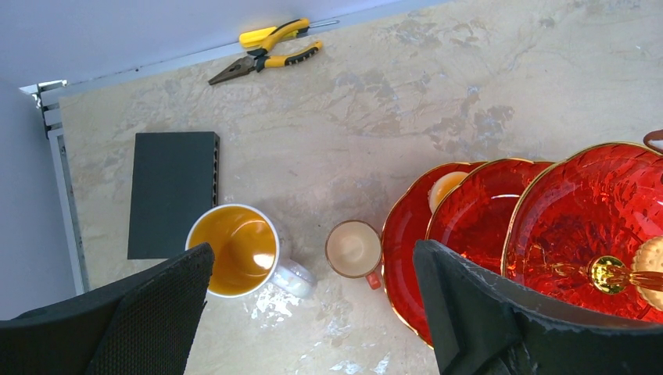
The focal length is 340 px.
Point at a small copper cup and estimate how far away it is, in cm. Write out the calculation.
Position in the image: (354, 248)
Edges: (325, 252), (382, 255)
Span in pixels = √((382 − 325)² + (255 − 252)²) = 57 px
True span ≈ 6.5 cm
Depth = focal length × true span / span in pixels = 340 × 6.5 / 57 = 38.8 cm
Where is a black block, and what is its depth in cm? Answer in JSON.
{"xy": [174, 191], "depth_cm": 41.4}
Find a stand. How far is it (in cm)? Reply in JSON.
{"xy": [595, 212], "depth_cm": 20.9}
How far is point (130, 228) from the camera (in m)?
0.41
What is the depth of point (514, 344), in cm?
7.5
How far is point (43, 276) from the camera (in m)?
0.41
